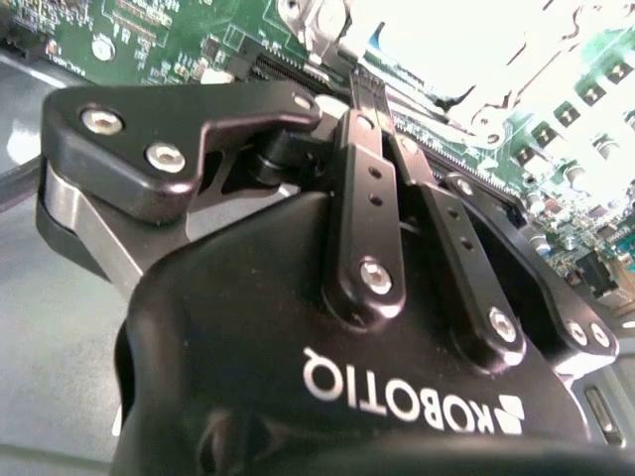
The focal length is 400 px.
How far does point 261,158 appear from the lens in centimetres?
10.4

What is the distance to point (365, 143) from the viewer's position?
4.03 inches

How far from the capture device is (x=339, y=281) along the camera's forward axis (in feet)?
0.202

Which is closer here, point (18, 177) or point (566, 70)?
point (18, 177)

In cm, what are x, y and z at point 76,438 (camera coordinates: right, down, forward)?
(-5.2, 4.3, 8.4)

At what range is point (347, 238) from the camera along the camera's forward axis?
6.9cm

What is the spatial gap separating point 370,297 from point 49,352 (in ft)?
0.258

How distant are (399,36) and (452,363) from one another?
107mm

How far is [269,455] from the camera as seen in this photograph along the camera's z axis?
0.043m

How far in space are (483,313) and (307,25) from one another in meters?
0.110

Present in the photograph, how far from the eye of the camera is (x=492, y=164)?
171mm

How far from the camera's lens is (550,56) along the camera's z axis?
0.134 m

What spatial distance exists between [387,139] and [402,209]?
28 mm

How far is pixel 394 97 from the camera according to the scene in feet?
0.488

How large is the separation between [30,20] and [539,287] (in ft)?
0.588

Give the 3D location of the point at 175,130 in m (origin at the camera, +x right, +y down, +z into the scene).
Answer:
(-0.027, -0.021, 0.076)

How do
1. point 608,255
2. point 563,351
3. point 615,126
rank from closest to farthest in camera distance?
point 563,351 → point 615,126 → point 608,255

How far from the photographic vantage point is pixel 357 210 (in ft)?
0.250

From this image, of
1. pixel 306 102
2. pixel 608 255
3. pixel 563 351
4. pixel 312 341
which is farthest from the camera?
pixel 608 255

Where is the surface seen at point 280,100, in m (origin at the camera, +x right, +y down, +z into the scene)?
(-0.009, -0.035, 0.101)

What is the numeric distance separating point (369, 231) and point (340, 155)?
0.099 feet

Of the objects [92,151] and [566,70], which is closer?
[92,151]
